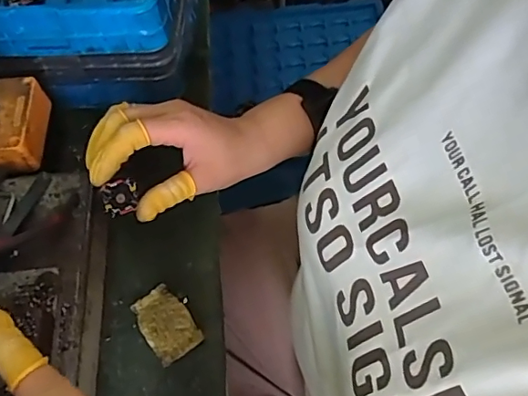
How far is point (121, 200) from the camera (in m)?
0.363
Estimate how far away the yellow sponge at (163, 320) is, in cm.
37.4
